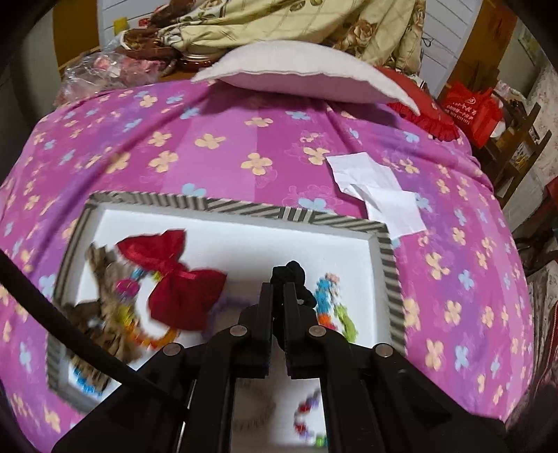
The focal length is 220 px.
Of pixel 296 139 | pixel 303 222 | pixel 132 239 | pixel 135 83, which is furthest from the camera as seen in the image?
pixel 135 83

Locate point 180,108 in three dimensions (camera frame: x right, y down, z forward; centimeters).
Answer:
(-17.5, -22.3, 30.2)

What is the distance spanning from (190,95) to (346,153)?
32.0 cm

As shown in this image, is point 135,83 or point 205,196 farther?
point 135,83

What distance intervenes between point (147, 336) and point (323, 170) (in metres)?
0.284

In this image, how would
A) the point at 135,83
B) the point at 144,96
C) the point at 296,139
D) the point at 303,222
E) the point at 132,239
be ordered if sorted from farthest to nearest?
the point at 135,83, the point at 144,96, the point at 296,139, the point at 303,222, the point at 132,239

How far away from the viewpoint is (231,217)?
8.12 inches

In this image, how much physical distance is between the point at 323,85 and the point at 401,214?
25.1 centimetres

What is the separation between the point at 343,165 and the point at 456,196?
29.2 centimetres

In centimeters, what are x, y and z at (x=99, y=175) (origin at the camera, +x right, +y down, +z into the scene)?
(-25.4, -8.3, 21.6)

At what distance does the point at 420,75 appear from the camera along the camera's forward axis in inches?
27.60

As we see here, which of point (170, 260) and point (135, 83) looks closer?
point (170, 260)

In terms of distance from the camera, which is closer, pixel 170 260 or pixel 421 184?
pixel 170 260

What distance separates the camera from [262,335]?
7.6 cm

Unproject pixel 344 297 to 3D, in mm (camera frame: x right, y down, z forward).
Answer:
(63, 61, 197)

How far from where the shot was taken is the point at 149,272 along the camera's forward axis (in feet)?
0.582

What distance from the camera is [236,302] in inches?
7.06

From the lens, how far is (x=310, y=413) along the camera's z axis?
13.8 centimetres

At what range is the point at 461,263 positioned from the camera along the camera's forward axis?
0.248 m

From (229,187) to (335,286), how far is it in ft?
0.529

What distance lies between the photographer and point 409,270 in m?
0.211

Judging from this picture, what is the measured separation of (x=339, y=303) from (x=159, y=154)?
29.3 cm

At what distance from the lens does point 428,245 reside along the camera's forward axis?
0.250 m
